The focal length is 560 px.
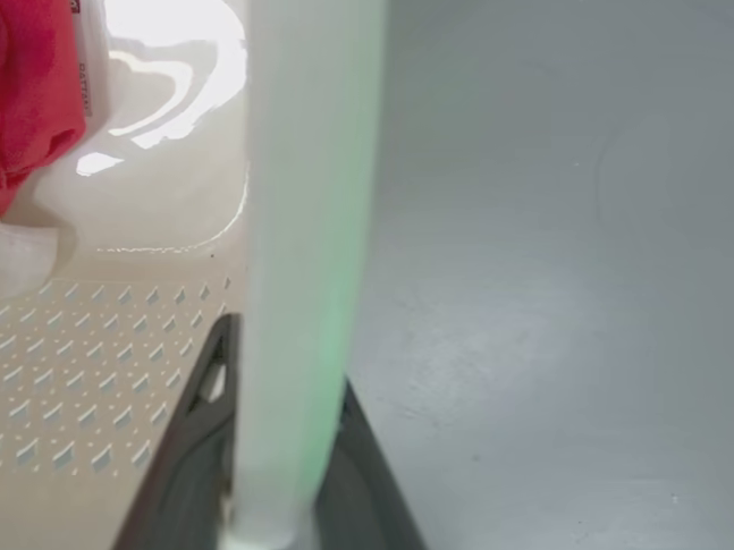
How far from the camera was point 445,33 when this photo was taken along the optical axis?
0.714ft

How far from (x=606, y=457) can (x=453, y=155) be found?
0.163 metres

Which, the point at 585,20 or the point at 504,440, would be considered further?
the point at 504,440

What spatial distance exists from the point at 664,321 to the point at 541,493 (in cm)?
10.5

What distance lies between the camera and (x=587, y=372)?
0.883 ft

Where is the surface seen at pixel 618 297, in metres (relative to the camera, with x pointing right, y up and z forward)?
(0.102, -0.009, 0.256)

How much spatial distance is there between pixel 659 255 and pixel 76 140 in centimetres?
23.9

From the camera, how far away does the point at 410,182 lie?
0.790 feet

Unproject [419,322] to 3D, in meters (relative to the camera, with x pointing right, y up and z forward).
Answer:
(0.022, -0.021, 0.265)

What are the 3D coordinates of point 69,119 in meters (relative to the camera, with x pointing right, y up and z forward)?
(-0.116, 0.062, 0.205)

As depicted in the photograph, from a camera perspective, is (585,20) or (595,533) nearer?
(585,20)

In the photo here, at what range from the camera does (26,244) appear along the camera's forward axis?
20.3cm

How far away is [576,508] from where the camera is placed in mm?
301

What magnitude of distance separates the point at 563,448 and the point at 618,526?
57 millimetres

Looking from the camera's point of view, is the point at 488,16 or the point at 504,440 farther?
the point at 504,440

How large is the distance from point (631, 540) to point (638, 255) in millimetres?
154

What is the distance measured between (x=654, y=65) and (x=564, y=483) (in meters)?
0.191

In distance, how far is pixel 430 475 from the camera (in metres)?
0.300

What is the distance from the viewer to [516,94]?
0.744ft

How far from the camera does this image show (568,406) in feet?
0.908

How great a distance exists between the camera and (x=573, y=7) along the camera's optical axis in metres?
0.214
